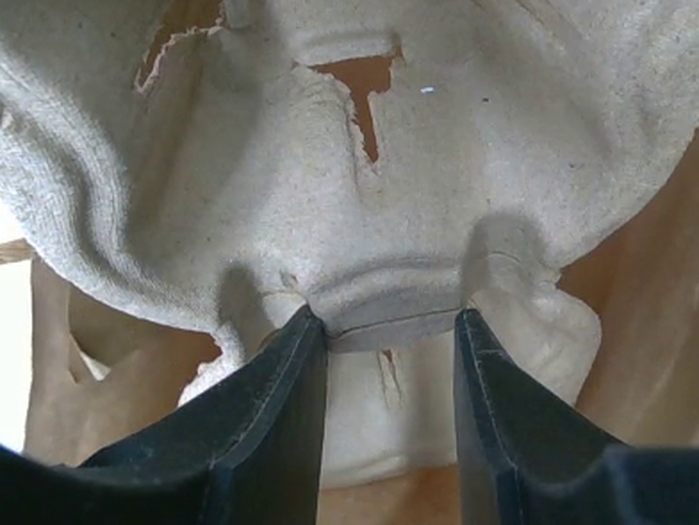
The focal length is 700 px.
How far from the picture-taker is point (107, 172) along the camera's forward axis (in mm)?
105

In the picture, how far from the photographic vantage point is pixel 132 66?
106 mm

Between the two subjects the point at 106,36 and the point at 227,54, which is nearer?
the point at 106,36

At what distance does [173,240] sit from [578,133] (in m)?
0.072

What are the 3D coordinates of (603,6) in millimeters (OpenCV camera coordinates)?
(38, -38, 100)

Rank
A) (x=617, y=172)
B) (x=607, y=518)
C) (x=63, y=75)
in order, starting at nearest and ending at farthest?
(x=607, y=518)
(x=63, y=75)
(x=617, y=172)

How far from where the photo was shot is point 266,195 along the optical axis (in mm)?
131

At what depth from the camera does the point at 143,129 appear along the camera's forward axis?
0.364 ft

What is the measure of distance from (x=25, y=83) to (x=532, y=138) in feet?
0.264

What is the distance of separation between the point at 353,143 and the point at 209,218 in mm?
29

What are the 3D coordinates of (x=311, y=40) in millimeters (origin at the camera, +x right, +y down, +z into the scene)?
(-6, -38, 121)

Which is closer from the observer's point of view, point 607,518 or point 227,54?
point 607,518

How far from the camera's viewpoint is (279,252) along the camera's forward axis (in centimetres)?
13.3

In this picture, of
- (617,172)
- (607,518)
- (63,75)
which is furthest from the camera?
(617,172)

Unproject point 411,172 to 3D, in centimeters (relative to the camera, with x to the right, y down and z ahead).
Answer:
(1.2, -1.7, 13.0)

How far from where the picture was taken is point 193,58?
119mm

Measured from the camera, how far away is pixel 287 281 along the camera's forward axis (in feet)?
0.447

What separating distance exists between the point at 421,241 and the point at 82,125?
0.202 feet

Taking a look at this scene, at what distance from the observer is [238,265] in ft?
0.433

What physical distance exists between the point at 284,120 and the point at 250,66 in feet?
0.036

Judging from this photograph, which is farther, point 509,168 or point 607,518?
point 509,168

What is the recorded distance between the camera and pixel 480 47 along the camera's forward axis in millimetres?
119

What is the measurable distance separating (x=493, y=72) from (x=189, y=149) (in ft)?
0.180
